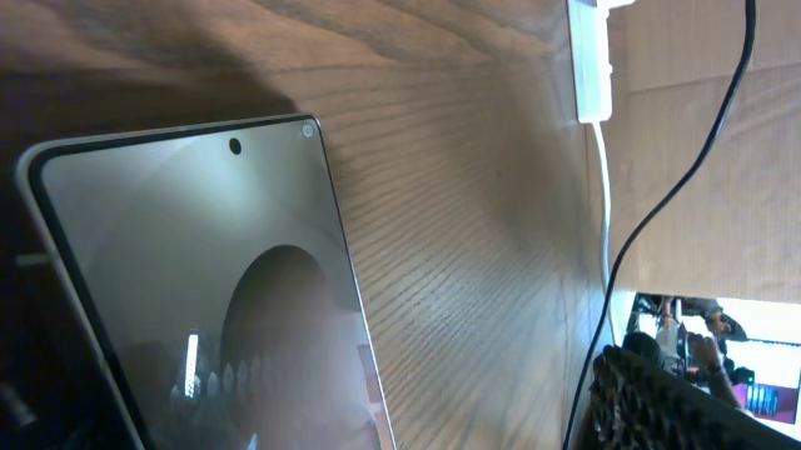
How far to the side of the end effector does the white adapter at (588, 83) lie? Answer in centimetres. Tell me briefly.
=> Should be 17.9 cm right.
From the fingertips, how far forward (along the gripper axis) is the white adapter at (588, 83)? Answer in centimetres. Tell me briefly.
=> Estimated 34.4 cm.
Estimate the straight-line distance from the gripper tips to the phone at (184, 213). Answer in centimetres. Tell me briefly.
=> 5.8 cm, roughly.
Seen from my wrist camera, is the white adapter at (588, 83) above or below my line, and how far? Answer in centimetres. Answer in a sentence.
=> Offset is 2.5 cm up.
